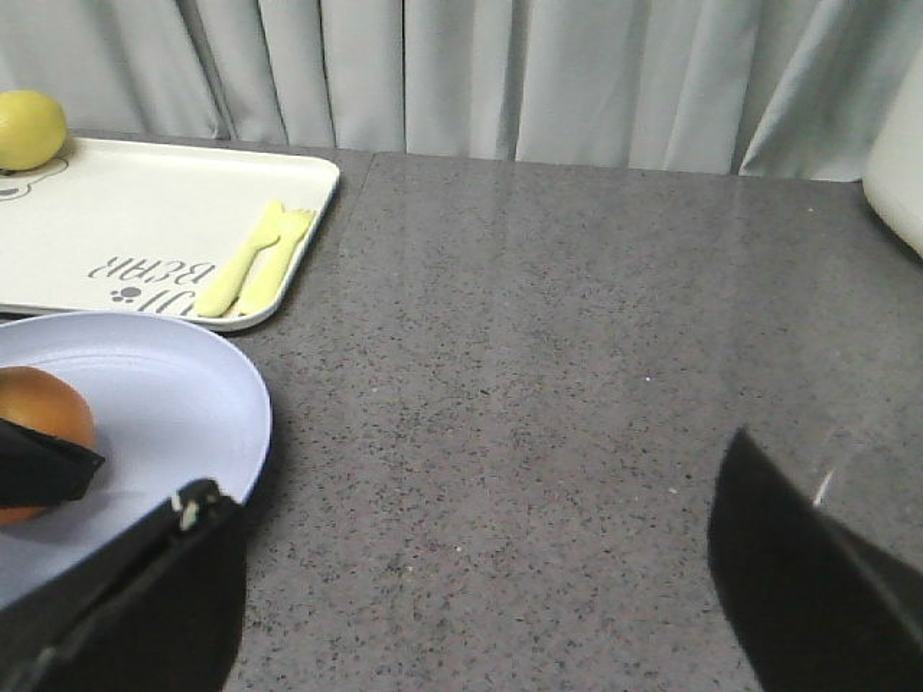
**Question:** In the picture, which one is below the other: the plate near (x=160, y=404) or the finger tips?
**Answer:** In the picture, the finger tips are below the plate near (x=160, y=404).

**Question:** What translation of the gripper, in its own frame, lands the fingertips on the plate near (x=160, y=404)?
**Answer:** Go 17.5 centimeters left, 11.3 centimeters down and 26.9 centimeters forward.

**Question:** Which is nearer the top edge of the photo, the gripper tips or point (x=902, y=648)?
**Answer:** The gripper tips are closer to the top edge than point (x=902, y=648).

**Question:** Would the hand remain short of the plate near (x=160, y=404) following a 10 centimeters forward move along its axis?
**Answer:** yep

